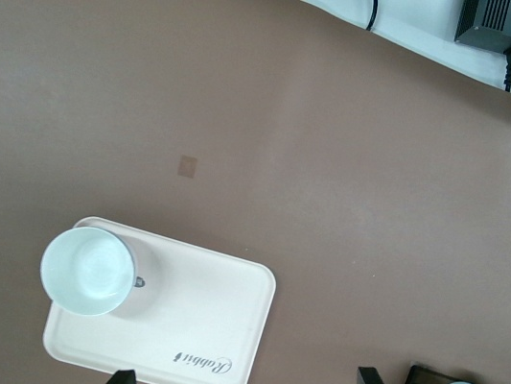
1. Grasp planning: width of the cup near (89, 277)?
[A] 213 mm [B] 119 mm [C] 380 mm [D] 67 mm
[B] 119 mm
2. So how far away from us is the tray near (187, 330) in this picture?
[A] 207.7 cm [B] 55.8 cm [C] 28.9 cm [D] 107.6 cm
[B] 55.8 cm
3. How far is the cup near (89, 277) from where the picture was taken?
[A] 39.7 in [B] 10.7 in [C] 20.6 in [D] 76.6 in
[C] 20.6 in
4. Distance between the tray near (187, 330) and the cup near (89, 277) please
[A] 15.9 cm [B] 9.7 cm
[A] 15.9 cm
